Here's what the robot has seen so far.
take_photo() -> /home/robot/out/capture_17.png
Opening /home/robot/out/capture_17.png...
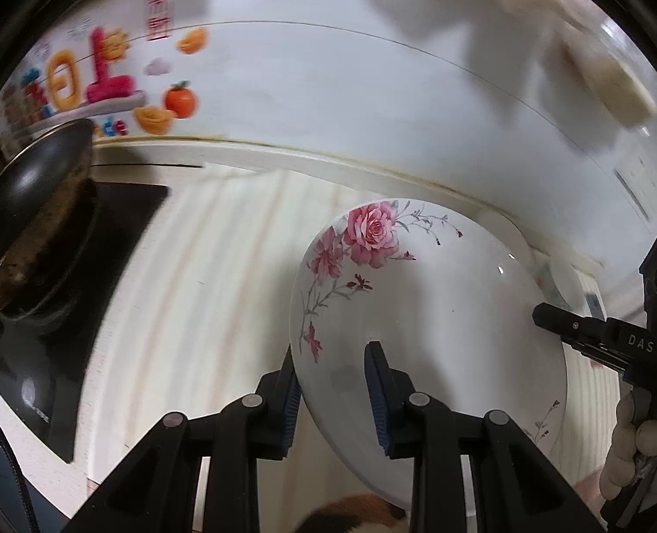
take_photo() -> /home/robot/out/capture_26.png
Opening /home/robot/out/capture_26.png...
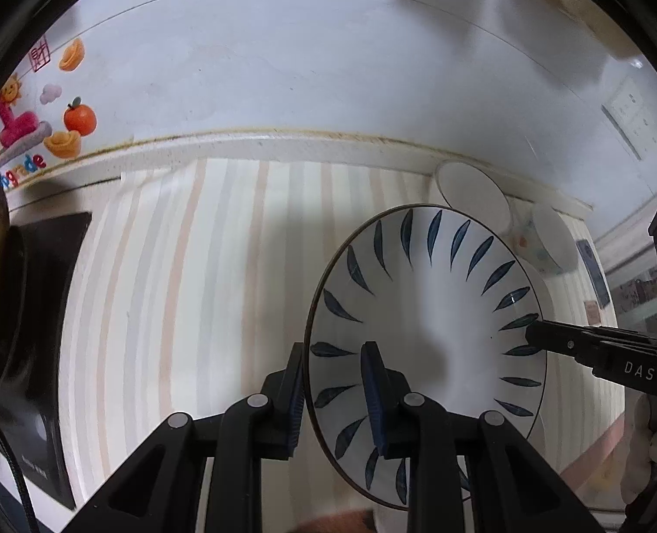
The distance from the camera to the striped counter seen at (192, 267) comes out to 24.1 cm.
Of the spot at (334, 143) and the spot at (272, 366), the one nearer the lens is the spot at (272, 366).
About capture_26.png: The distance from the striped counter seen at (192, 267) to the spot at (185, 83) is 20.0 cm.
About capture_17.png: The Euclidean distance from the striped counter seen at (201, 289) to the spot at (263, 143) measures 22.1 cm.
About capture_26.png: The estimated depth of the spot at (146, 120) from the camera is 22.7 cm.
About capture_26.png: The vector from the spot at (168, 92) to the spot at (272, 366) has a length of 30.5 cm.
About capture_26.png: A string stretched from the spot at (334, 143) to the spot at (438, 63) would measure 16.0 cm.
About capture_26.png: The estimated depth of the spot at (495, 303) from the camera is 17.0 cm.
